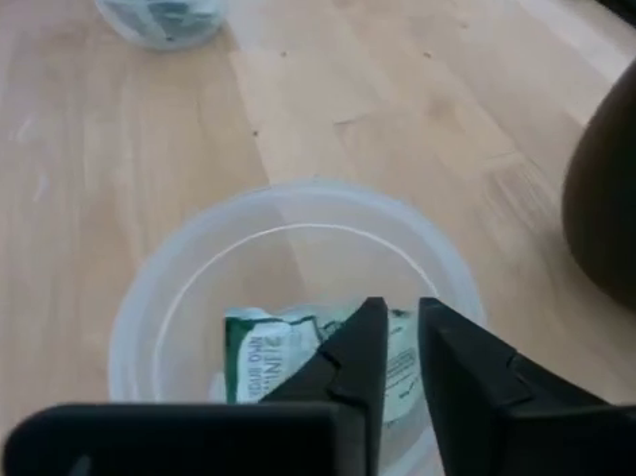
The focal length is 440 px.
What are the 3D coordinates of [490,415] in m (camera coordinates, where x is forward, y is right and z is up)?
(0.060, 0.025, -0.025)

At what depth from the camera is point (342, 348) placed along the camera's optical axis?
0.249 ft

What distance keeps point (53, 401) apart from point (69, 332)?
1.11 inches

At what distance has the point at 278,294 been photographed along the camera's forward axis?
0.192m

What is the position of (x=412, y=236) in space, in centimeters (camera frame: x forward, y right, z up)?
(14.6, 3.2, 0.0)

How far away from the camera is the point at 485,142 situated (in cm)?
24.7

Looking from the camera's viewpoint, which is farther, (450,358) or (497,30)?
(497,30)

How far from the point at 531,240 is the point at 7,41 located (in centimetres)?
37.9

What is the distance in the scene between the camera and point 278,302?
189mm

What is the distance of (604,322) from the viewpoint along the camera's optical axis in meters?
0.177

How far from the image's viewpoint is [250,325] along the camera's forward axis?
0.160 metres

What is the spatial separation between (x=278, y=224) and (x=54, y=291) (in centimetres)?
11.2

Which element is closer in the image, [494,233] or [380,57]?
[494,233]

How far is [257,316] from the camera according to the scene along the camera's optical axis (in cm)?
16.1

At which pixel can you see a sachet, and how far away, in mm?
[261, 358], 158 mm

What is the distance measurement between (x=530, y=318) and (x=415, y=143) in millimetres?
118

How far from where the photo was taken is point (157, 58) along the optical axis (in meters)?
0.315

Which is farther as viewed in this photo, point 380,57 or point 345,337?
point 380,57
